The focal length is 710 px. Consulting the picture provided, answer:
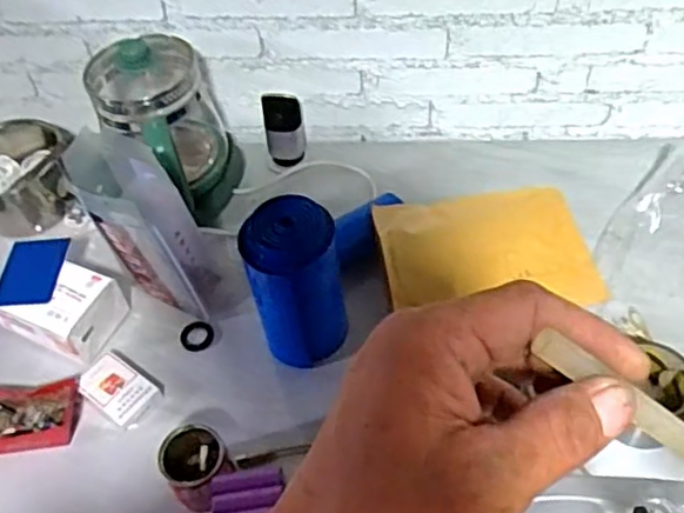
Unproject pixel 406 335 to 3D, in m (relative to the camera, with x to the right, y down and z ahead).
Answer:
(0.021, 0.026, 0.239)

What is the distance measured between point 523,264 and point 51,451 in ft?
1.88

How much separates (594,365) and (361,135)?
811mm

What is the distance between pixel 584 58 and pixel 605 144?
14.7 cm

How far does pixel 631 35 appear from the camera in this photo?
0.88 m

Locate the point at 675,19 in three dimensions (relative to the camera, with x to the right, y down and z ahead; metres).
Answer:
(0.401, -0.285, 0.861)

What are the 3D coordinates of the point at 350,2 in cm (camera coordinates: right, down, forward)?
(1.1, -31.1, 87.7)

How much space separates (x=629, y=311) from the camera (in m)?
0.82

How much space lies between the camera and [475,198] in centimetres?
92.9

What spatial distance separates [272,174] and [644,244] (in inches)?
19.93

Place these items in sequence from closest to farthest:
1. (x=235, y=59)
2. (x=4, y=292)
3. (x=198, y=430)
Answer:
1. (x=198, y=430)
2. (x=4, y=292)
3. (x=235, y=59)

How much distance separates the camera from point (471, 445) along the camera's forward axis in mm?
222

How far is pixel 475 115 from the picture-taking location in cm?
100.4

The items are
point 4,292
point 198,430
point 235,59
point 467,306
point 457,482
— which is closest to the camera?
point 457,482

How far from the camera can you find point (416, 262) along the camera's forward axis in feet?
2.75

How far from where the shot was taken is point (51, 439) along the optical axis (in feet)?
2.56

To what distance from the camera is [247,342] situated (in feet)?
2.90

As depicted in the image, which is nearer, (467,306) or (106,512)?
(467,306)

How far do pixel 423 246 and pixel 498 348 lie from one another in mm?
598

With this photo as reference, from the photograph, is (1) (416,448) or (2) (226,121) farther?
(2) (226,121)

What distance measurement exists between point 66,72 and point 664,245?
0.83 metres

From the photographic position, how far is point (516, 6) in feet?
2.83

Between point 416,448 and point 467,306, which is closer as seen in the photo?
point 416,448
